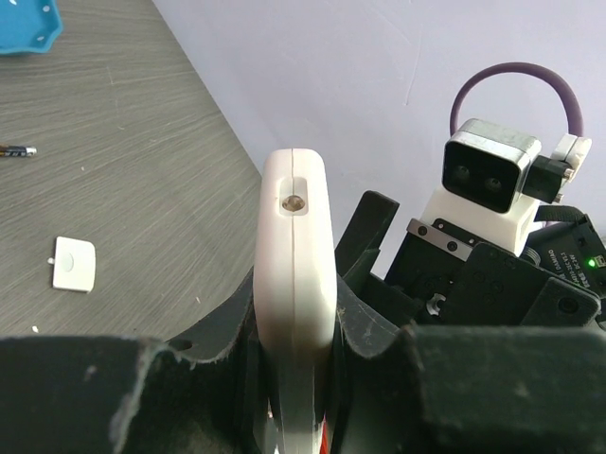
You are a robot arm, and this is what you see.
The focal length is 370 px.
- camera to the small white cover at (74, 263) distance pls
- 33.2 cm
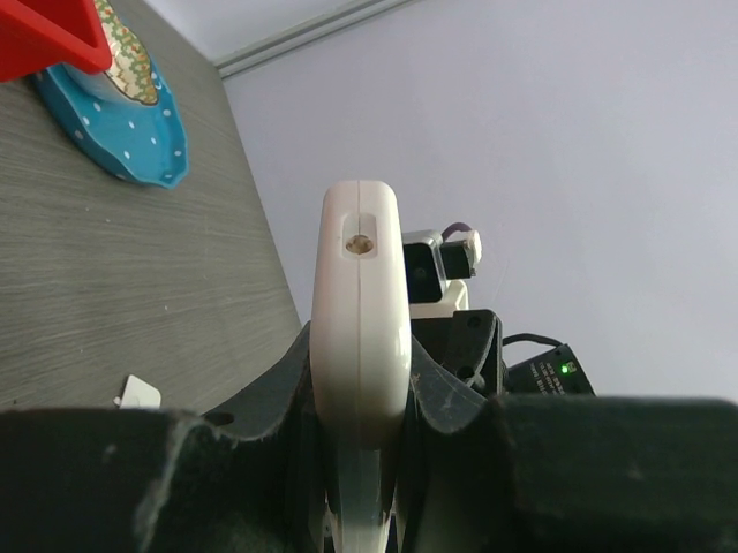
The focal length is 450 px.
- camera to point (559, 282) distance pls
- 76.3 cm
